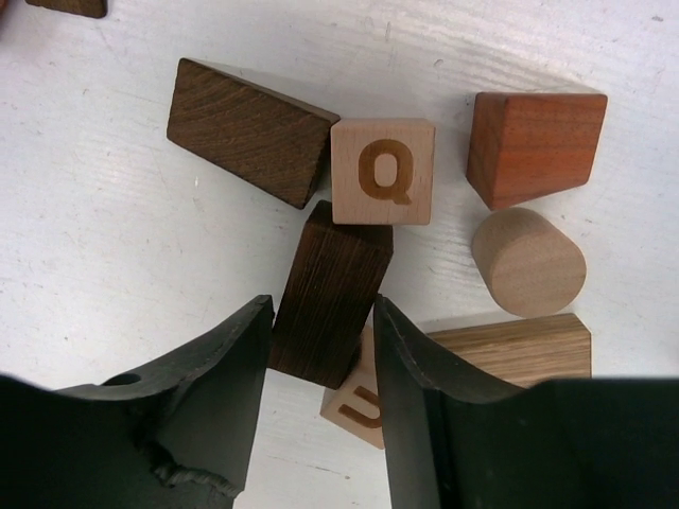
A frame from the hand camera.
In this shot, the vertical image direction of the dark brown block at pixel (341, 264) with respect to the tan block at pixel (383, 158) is down.
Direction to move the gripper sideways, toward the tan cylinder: right.
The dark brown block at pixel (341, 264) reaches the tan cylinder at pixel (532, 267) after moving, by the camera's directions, 59 millimetres to the right, 1 millimetre down and 7 millimetres back.
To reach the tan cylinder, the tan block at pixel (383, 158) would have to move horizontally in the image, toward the right.
